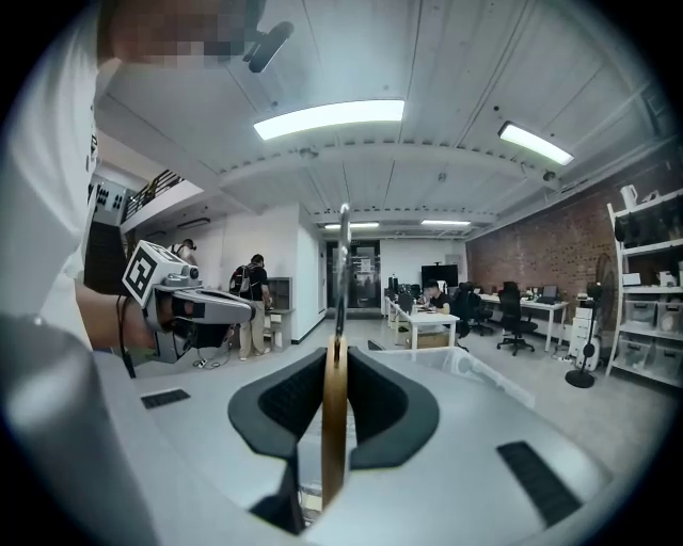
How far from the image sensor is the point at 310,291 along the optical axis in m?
3.756

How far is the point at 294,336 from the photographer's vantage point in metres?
2.933

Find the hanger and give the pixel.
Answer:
[334, 426]

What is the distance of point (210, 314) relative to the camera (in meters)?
0.164

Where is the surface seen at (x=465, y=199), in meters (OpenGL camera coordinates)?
(2.616, 1.519, -2.787)

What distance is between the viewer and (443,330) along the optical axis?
201.0 cm

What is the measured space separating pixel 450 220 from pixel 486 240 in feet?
5.860

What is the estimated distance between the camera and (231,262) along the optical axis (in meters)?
3.172

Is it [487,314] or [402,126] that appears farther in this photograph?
[487,314]

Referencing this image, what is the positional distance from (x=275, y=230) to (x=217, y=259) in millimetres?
1714

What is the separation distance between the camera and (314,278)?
4.072 m

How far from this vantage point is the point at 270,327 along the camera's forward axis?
2585 millimetres

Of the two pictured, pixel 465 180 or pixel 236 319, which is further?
pixel 465 180

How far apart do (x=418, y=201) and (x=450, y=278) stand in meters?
2.984

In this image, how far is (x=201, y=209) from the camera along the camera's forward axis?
9.296ft

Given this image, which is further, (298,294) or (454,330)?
(298,294)

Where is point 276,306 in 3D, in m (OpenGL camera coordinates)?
(-1.266, -0.683, -2.885)

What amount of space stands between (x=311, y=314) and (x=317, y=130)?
3505mm
